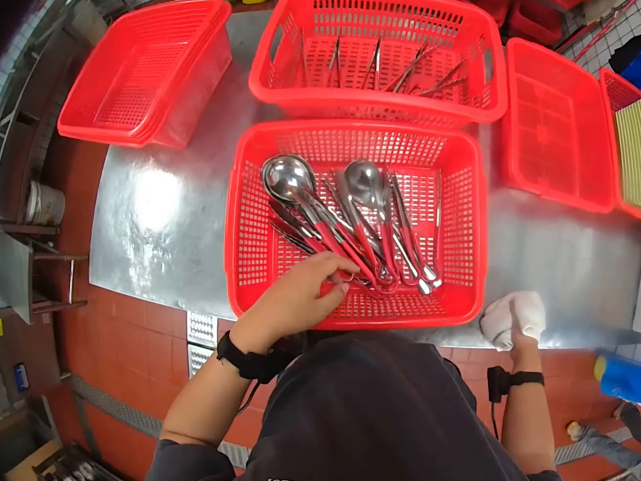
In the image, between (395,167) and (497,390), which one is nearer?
(497,390)

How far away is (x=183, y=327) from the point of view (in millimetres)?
1471

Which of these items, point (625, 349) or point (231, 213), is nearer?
point (231, 213)

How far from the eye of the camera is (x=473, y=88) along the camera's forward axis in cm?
50.7

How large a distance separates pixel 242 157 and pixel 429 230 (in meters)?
0.387

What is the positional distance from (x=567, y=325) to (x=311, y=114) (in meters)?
0.782

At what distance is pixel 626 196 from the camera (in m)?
0.426

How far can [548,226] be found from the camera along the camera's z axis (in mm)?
550

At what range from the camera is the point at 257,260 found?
0.553 metres

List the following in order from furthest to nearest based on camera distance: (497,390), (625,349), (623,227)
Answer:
(625,349), (623,227), (497,390)

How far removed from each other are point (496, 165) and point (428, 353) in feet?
1.544

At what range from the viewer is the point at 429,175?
1.878 feet

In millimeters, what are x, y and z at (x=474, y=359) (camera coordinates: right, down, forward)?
(820, 662, 1365)

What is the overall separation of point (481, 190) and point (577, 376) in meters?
1.862

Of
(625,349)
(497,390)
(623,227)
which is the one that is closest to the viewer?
(497,390)

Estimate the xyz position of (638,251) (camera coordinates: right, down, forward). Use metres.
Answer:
(0.932, 0.008, 0.493)

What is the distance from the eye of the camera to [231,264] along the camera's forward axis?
1.556ft

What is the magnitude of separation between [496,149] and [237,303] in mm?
624

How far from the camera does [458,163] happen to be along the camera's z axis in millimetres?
493

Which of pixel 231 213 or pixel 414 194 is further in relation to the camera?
pixel 414 194

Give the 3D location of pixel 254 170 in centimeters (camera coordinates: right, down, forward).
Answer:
(-12.6, -12.7, 52.9)

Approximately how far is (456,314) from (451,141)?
307 millimetres

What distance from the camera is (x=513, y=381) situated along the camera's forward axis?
39.4cm
